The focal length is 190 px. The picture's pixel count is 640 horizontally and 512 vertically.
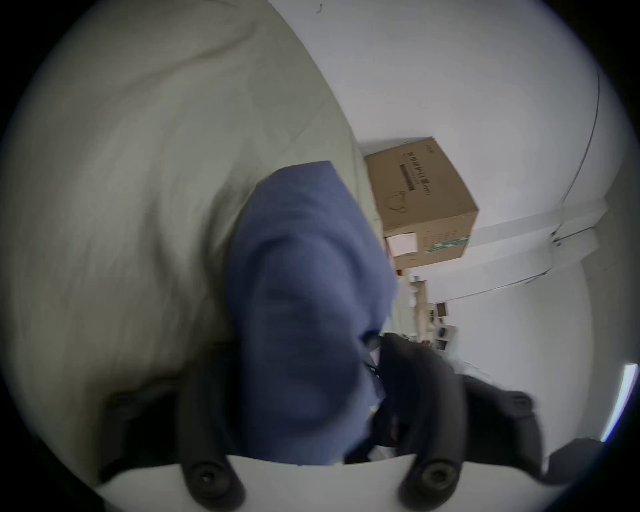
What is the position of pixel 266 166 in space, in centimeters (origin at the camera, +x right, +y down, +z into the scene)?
(-5.6, -9.3, 17.7)

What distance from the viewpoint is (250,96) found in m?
0.164

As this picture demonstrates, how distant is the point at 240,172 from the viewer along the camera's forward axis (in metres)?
0.141

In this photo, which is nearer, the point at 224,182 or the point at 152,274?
the point at 152,274

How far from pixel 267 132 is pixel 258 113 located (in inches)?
1.16

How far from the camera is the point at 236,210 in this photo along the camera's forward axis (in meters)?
0.132

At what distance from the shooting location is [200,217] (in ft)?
0.335

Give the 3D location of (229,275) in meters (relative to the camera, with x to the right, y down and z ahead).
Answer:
(-0.055, 0.011, 0.106)

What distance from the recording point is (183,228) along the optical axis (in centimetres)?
9.0

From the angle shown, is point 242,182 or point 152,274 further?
point 242,182

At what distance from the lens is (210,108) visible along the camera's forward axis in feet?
0.356

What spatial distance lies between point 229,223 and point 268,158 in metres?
0.099

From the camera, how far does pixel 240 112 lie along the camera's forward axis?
5.77 inches

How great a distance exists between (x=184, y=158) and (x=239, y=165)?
5.6cm

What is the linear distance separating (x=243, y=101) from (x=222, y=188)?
0.125 metres

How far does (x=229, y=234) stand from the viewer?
0.400 ft

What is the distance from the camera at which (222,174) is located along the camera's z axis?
0.122m

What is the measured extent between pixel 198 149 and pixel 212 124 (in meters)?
0.033

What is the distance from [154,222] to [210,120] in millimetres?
100

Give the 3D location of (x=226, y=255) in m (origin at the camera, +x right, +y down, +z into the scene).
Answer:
(-0.062, -0.001, 0.117)
